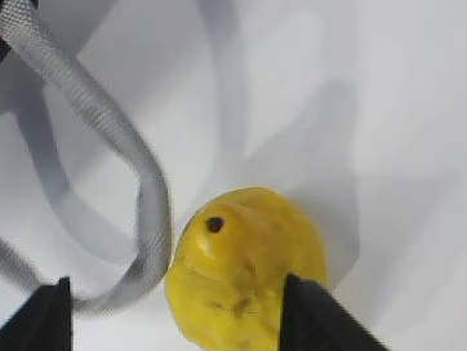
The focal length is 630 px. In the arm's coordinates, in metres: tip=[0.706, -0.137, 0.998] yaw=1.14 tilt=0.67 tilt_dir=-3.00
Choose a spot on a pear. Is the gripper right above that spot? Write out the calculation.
Pear: pixel (247, 272)
Where the gripper would land: (326, 290)
Gap right in the picture ~ -0.019 m
Gap up in the picture ~ 0.009 m
Picture right, in the arm's axes = (cos(yaw), sin(yaw)) = (cos(1.14), sin(1.14)) = (0.418, 0.909)
Picture up, in the arm's axes = (-sin(yaw), cos(yaw)) = (-0.909, 0.418)
Move = gap right * picture right + gap up * picture up = -0.019 * (0.418, 0.909) + 0.009 * (-0.909, 0.418) = (-0.016, -0.014) m
Goal = tip + move = (0.706, -0.137) + (-0.016, -0.014) = (0.690, -0.151) m
Length of the move = sqrt((-0.016)**2 + (-0.014)**2) = 0.021 m
Lined up (within 0.02 m)? 0.021 >= 0.02, so no
